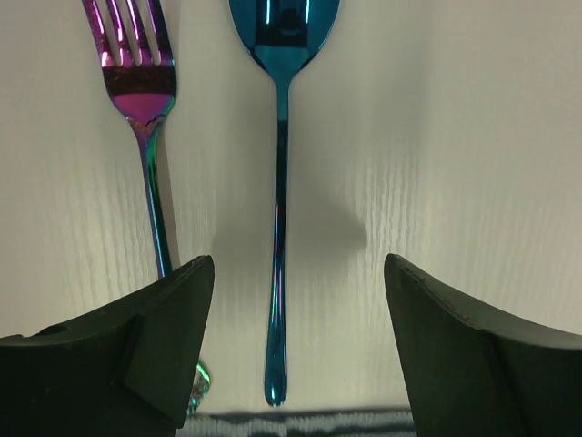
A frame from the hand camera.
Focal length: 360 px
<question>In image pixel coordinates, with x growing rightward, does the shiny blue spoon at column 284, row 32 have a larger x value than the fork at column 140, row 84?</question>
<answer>Yes.</answer>
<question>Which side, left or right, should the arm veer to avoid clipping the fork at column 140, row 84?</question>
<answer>Right.</answer>
